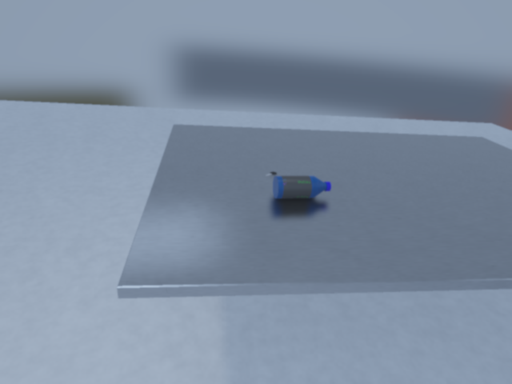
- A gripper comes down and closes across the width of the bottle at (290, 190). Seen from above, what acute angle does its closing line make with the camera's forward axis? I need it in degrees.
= 11
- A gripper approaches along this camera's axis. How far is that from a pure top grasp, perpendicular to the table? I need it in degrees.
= 65
